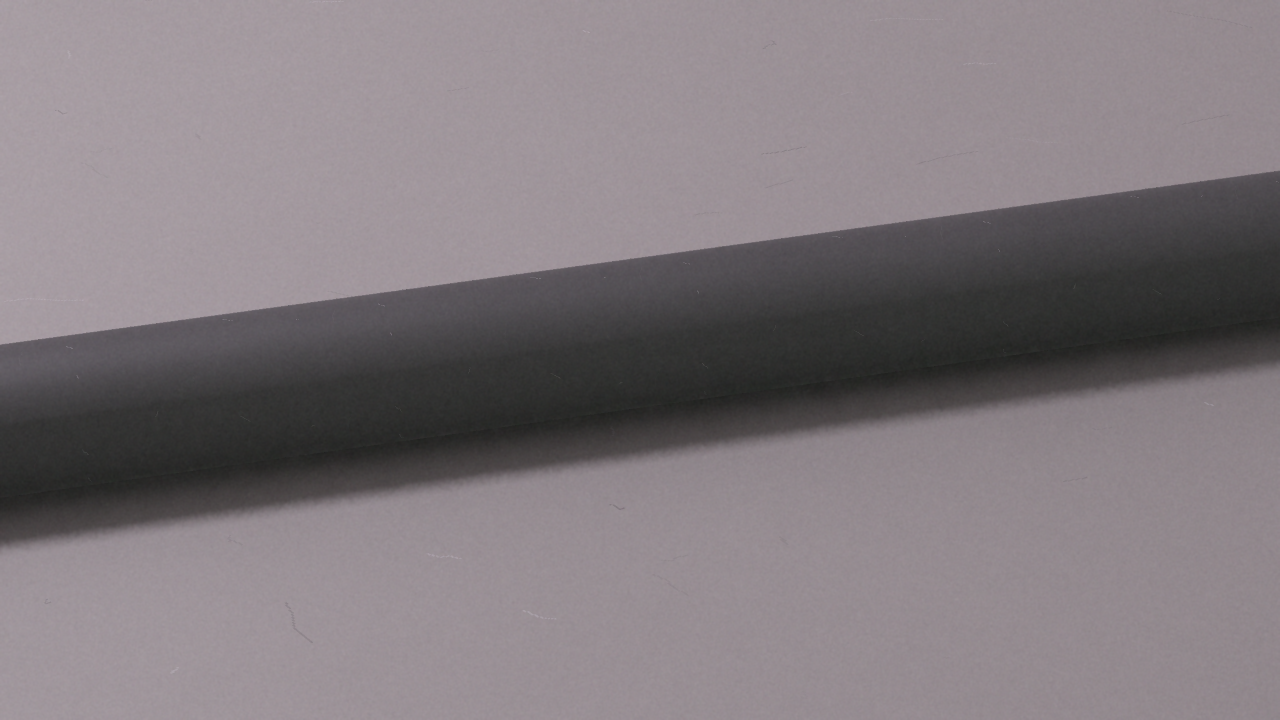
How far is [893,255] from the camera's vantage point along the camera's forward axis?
0.892m

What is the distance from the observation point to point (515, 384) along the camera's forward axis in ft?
2.886

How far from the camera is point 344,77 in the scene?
101.7 cm

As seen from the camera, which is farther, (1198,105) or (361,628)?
(1198,105)

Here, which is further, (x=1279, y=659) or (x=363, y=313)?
(x=363, y=313)

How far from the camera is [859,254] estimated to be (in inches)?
35.12

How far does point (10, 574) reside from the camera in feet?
2.818

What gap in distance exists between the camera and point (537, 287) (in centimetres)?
88.4

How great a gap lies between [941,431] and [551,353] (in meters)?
0.066

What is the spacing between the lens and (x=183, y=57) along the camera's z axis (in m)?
1.028

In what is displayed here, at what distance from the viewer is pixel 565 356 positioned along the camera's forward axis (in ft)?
2.888

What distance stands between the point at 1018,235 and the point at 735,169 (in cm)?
9.3

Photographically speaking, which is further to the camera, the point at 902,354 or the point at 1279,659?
the point at 902,354

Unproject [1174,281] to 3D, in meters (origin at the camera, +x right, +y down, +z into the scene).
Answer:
(0.089, -0.013, 0.899)

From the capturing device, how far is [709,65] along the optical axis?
1016 mm

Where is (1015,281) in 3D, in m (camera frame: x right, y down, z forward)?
(0.062, -0.013, 0.893)

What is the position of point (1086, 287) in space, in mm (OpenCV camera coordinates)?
(74, -12, 896)

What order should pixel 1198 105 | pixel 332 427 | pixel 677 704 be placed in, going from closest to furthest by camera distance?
pixel 677 704
pixel 332 427
pixel 1198 105

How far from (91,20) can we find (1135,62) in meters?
0.201

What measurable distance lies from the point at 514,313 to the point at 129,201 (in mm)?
120

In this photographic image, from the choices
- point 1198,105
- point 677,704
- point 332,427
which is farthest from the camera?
point 1198,105

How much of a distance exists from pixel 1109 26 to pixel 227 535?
239 millimetres
